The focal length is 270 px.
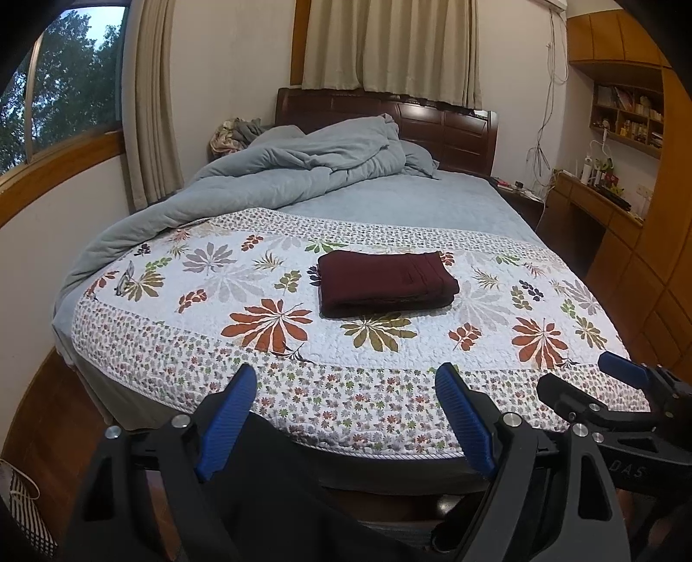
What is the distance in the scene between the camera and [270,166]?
1.172 metres

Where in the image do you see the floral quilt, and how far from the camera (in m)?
[277, 346], 0.460 m

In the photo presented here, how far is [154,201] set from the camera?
1.186 metres

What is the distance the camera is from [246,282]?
603mm

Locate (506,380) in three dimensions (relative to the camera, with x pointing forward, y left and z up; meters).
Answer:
(0.414, -0.307, -0.166)

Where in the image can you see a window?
[52,100]

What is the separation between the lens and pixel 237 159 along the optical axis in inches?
43.54

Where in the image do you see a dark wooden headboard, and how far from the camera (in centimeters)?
(450, 130), 170.0 centimeters

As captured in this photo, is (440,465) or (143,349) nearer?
(440,465)

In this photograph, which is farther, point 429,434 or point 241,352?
point 241,352

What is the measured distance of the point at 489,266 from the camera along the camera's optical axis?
0.712 meters

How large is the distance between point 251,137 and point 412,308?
195.8 cm

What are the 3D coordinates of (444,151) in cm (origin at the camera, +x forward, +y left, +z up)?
(179.8, -80.0, 114.4)

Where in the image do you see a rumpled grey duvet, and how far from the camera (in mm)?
(281, 169), 1174 mm

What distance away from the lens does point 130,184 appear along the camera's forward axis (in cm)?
102.7

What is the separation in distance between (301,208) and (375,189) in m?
0.440

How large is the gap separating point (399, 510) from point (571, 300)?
0.823 metres

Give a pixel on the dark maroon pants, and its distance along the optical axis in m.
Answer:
[385,283], 0.565 m

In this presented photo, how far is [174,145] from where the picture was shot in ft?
3.841

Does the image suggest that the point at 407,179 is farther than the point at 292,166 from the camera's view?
Yes

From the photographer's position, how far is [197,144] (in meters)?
1.583

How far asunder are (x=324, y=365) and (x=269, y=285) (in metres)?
0.258
